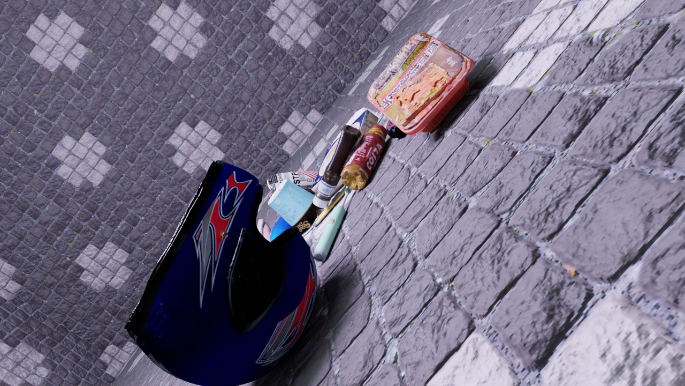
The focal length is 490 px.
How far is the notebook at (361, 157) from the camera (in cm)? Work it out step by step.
Edge pixels: (380, 125), (349, 188)
Actual size: about 18.0 cm
Apparent size = sqrt((380 - 349)^2 + (188 - 125)^2) = 70 px
Distance = focal length * actual size / apparent size = 490 * 18.0 / 70 = 126.0 cm
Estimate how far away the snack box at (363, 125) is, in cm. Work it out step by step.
Edge pixels: (363, 107), (315, 192)
Actual size: about 24.8 cm
Apparent size = sqrt((363 - 315)^2 + (192 - 107)^2) = 98 px
Distance = focal length * actual size / apparent size = 490 * 24.8 / 98 = 124.0 cm
